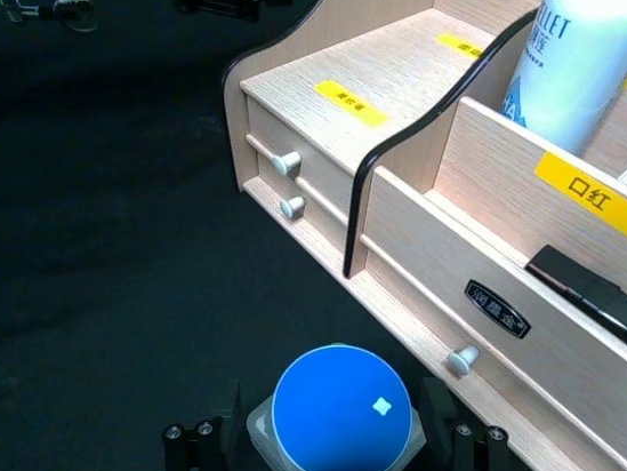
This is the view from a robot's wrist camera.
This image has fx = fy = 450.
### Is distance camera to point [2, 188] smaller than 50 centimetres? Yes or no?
Yes

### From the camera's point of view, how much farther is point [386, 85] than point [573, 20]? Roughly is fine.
9 centimetres

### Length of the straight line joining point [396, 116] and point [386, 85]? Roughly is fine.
3 centimetres

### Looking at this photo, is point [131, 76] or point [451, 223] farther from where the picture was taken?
Point [131, 76]

